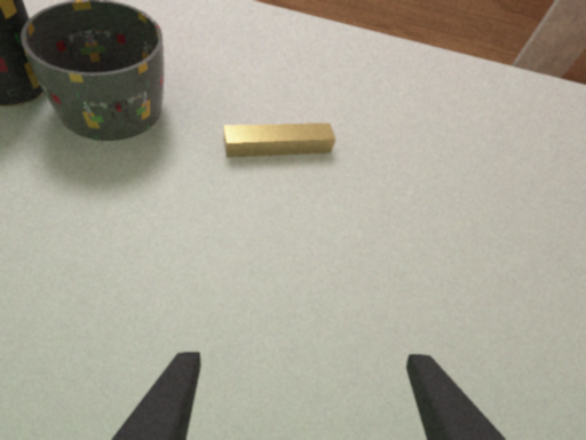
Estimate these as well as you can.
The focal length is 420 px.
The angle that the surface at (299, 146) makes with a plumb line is 2°.
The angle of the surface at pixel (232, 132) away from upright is 90°.
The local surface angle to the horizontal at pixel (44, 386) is 0°.
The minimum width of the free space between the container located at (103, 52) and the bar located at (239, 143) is 69 millimeters.
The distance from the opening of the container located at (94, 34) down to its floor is 74 millimeters.
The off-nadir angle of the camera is 37°.
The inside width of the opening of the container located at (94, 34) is 110 millimeters.
